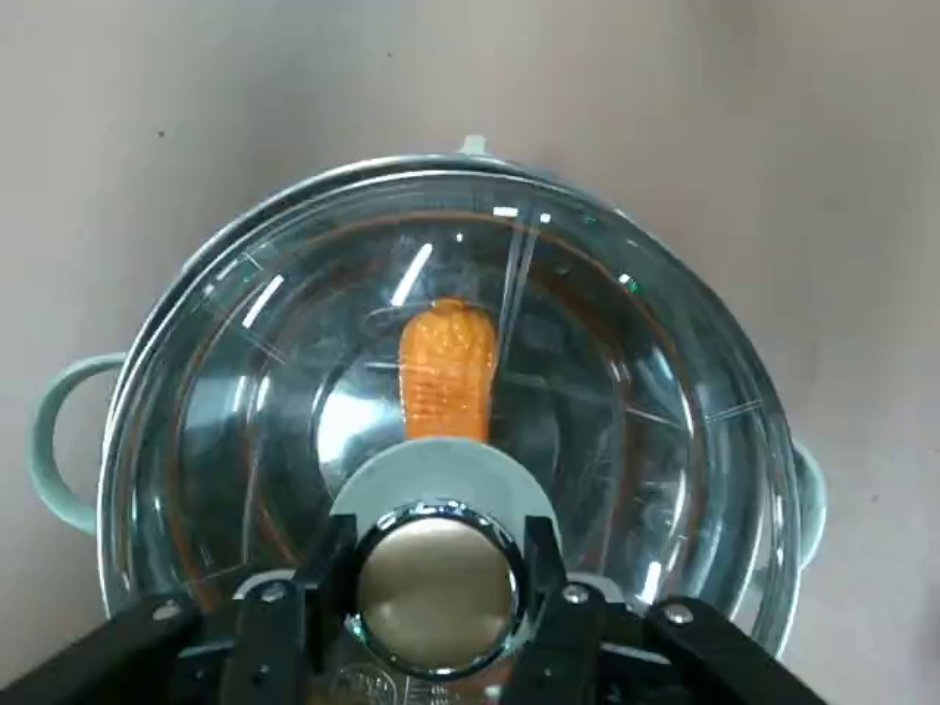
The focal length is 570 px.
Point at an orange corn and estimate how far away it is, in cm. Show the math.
Position in the image: (447, 375)
Opposite edges: (399, 367), (495, 369)
Size in the image = √((495 − 399)² + (369 − 367)²) = 96 px
Actual size ≈ 4.0 cm
Depth = focal length × actual size ÷ size in the image = 570 × 4.0 ÷ 96 = 23.8 cm
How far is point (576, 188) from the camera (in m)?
0.188
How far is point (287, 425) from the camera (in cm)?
22.6
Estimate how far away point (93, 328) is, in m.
0.327
